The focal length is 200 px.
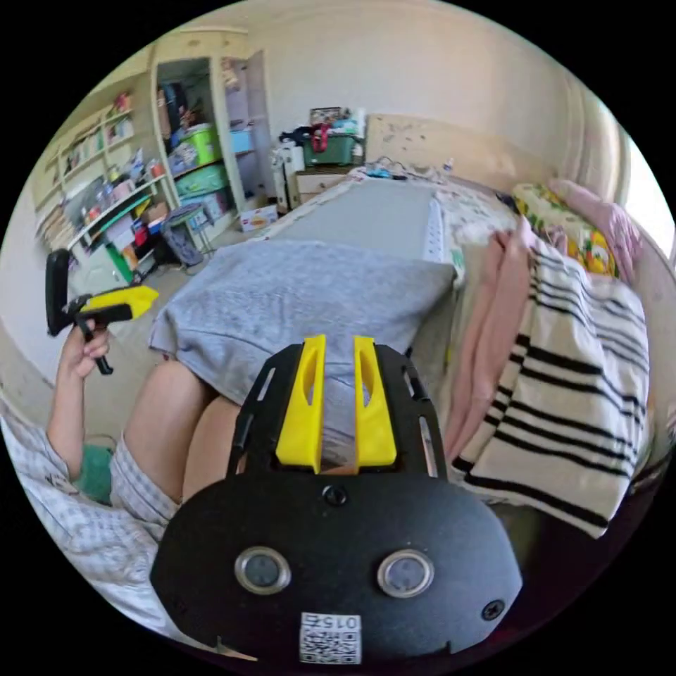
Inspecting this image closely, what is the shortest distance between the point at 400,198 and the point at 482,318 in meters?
1.327

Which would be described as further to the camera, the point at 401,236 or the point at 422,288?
the point at 401,236

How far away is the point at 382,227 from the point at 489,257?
0.563 metres

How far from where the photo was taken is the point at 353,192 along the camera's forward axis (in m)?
1.284

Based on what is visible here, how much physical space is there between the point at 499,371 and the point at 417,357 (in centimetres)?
17.1

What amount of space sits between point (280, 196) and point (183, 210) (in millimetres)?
1533

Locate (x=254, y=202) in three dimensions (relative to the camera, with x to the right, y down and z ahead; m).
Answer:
(-1.665, -2.715, 3.020)

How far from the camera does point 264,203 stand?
127.68 inches

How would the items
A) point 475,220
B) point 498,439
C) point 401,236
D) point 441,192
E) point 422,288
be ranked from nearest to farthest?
point 498,439
point 422,288
point 401,236
point 475,220
point 441,192

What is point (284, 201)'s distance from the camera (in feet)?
8.463

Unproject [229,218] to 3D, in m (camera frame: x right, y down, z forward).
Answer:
(-1.945, -2.181, 2.717)

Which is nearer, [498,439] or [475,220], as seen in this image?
[498,439]

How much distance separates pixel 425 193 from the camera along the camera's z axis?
133.9 cm

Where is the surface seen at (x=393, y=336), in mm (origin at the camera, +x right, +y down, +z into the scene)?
(107, -18, 408)

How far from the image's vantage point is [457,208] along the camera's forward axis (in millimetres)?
1128

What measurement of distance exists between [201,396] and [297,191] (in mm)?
3109

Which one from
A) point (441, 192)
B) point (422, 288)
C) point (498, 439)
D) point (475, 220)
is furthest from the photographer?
point (441, 192)

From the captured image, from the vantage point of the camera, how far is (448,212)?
40.81 inches

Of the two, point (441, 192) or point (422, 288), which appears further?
point (441, 192)

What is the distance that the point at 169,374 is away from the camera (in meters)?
0.387

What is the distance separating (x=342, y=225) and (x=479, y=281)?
2.197 ft

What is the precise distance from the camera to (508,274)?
296 mm

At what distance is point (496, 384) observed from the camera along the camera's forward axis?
0.856 ft
